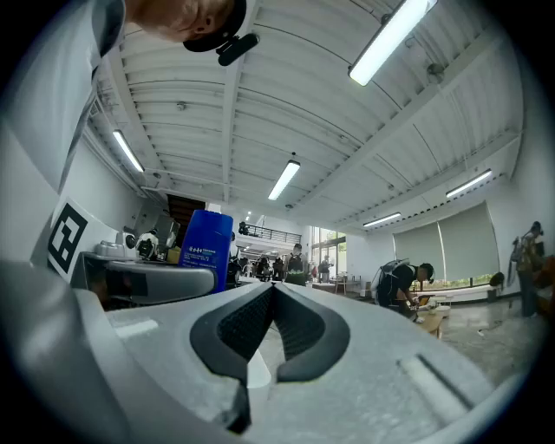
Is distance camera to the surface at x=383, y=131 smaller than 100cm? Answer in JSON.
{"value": false}
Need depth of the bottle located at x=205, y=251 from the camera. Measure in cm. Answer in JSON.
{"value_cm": 13}
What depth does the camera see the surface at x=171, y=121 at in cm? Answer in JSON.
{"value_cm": 141}
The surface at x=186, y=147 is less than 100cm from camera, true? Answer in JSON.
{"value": false}
